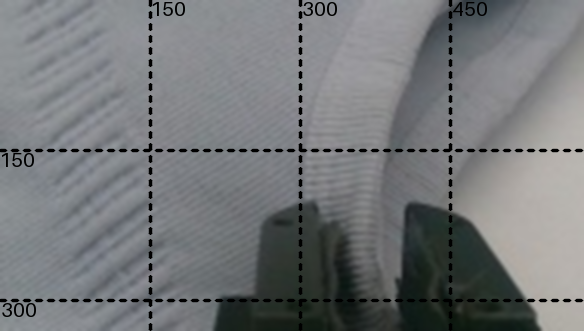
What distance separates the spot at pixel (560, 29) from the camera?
Estimated at 0.176 m.
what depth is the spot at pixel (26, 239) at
Roughly 0.095 m from the viewpoint.
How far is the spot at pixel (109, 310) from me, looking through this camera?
Somewhere near 0.091 m.
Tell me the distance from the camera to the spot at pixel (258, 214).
I'd say 0.097 m.
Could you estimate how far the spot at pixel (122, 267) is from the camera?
About 0.093 m from the camera.
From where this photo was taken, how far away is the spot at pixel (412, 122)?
Depth: 0.144 m.
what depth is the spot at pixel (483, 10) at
About 0.175 m.
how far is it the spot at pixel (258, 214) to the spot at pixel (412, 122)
Looks like 0.058 m.
